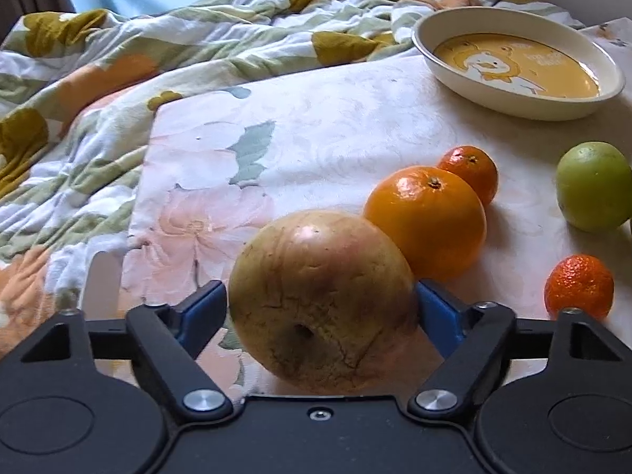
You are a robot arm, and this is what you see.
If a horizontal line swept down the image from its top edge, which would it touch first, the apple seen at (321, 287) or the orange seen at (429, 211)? The orange
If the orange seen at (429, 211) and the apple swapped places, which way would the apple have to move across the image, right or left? Right
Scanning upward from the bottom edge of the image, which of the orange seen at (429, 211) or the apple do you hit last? The orange
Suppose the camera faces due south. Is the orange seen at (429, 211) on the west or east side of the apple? West
